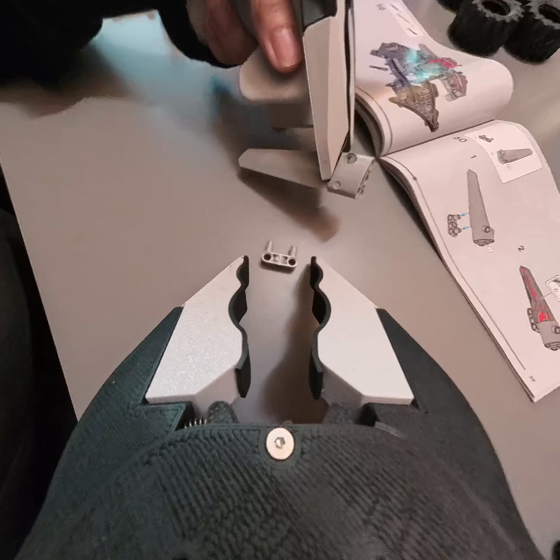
Which is farther from the spot the photo was taken from, the surface at (445,244) or the surface at (192,65)?
Answer: the surface at (192,65)
Which is the closer of the two, the surface at (461,237) or the surface at (406,3)?
Answer: the surface at (461,237)
In this picture, how far from the camera is the surface at (152,346)?
Answer: 76 mm
Quick sanity check: the surface at (288,344) more than 60 mm out from the camera? Return a boolean.
Answer: true
What is the distance between the camera and the surface at (539,142)?
Answer: 210 mm
Determine the distance from the surface at (461,237) to the surface at (152,346).
Answer: 205 mm
